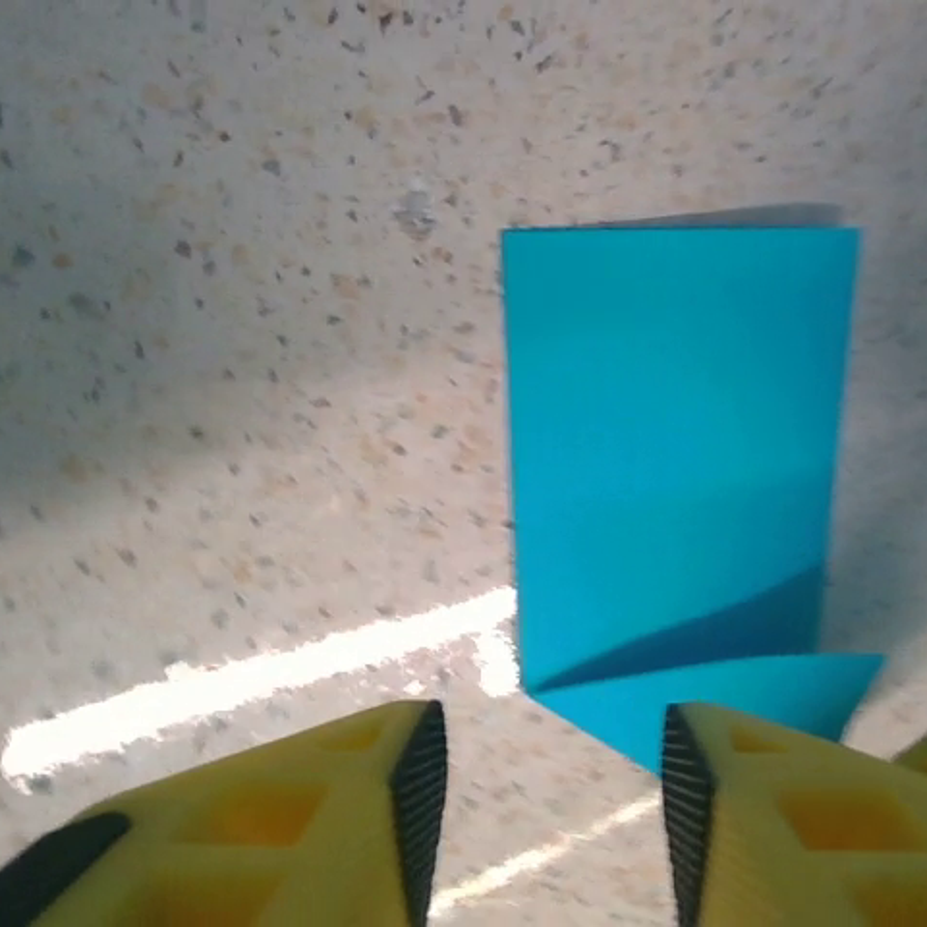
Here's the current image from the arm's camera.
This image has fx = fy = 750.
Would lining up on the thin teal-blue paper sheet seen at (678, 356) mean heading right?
yes
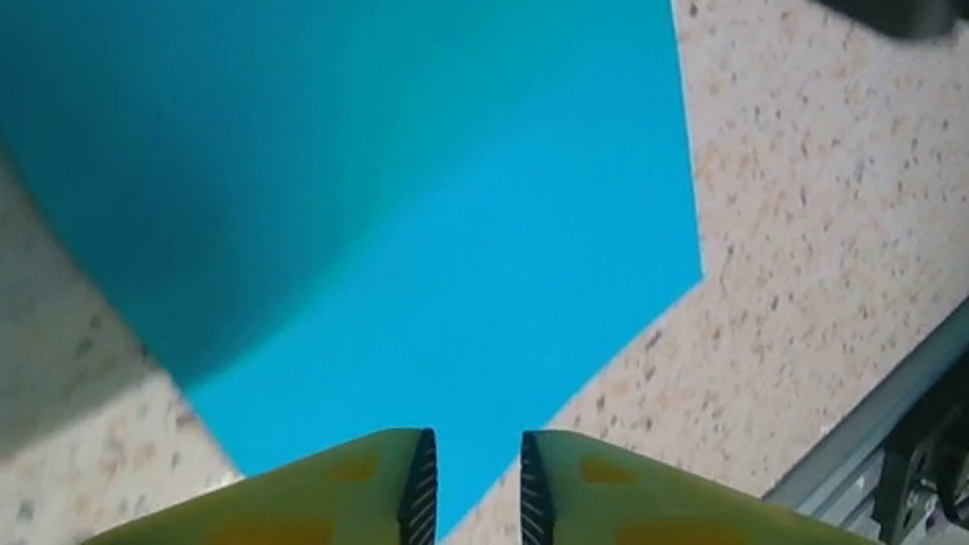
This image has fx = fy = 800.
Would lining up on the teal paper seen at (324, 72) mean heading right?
no
